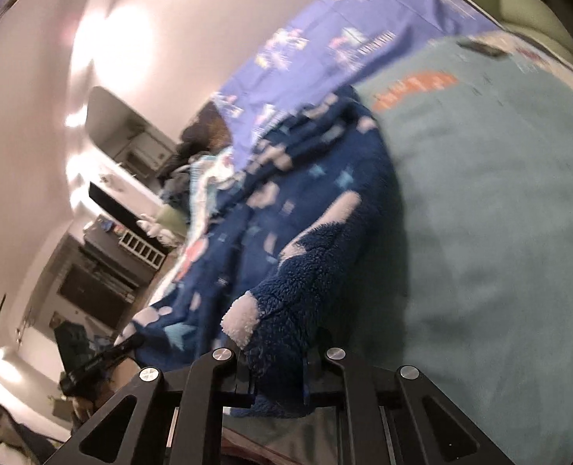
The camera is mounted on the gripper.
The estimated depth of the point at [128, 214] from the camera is 337 cm.
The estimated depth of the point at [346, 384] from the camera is 6 cm.
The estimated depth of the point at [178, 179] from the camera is 143 cm.
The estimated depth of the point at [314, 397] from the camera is 6 cm.
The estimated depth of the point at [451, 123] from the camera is 19 cm.
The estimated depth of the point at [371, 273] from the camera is 17 cm.
